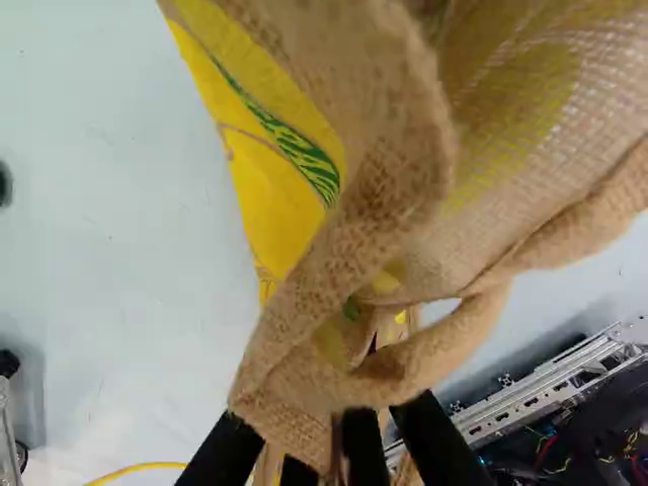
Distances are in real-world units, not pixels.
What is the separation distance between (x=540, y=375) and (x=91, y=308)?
70.8 centimetres

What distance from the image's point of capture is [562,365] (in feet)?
1.234

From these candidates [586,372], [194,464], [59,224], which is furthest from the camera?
[586,372]

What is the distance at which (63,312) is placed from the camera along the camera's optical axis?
14.35 inches

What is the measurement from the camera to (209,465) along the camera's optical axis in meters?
0.080

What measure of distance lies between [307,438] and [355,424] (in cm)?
1.9

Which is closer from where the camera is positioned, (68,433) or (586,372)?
(586,372)

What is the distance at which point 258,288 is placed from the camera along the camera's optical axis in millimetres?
354

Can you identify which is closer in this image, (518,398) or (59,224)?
(59,224)

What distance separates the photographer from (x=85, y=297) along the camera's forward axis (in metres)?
0.354

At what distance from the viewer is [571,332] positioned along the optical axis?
0.419 m

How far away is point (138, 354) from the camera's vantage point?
15.83 inches

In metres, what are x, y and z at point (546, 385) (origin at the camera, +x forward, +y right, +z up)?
(0.378, 0.337, -0.210)

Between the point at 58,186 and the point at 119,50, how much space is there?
18.1 centimetres

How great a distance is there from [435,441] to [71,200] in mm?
442

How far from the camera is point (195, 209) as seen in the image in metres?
0.306

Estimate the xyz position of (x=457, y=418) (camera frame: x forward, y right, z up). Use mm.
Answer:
(429, 220, -295)

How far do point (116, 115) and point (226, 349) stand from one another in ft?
1.134

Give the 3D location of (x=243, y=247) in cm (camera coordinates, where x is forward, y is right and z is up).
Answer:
(32.9, -12.1, 0.7)

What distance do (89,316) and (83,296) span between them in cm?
3.8

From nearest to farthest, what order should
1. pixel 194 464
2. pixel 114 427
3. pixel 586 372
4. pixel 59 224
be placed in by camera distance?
1. pixel 194 464
2. pixel 59 224
3. pixel 586 372
4. pixel 114 427

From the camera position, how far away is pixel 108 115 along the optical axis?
26.2 cm

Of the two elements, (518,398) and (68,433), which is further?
(68,433)
